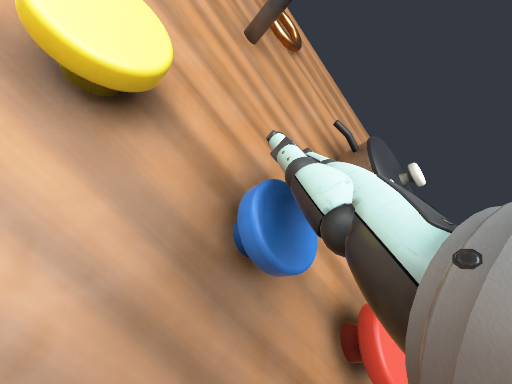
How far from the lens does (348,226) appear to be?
0.239 feet

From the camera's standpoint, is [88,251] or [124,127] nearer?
[88,251]

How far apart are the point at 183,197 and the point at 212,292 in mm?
64

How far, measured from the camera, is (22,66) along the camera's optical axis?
0.374ft

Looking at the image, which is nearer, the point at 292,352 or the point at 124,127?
the point at 124,127

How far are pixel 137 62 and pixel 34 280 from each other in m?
0.11

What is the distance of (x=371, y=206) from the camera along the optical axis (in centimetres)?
6.9

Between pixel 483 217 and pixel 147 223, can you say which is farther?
pixel 147 223

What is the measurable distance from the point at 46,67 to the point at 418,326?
0.19m

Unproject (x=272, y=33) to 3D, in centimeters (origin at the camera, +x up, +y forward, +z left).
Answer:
(26.7, 37.6, -2.8)

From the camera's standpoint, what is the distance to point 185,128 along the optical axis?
172 mm

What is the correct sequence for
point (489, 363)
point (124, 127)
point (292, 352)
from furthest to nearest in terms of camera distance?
point (292, 352) > point (124, 127) > point (489, 363)

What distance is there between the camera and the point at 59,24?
0.301ft

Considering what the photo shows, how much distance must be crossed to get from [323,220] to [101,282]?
0.10 metres

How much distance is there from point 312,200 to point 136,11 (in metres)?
0.14

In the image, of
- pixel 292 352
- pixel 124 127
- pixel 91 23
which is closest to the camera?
pixel 91 23

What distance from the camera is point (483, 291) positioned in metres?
0.03

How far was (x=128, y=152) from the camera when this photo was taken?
0.14 metres

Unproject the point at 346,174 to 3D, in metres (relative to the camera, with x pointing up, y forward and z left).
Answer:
(0.007, 0.091, -0.037)

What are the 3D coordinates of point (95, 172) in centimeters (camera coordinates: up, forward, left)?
(1.0, 11.9, 8.6)

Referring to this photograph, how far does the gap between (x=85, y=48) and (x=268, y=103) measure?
0.682 feet

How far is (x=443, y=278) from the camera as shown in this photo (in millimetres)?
39

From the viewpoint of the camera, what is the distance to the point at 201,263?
0.14 meters
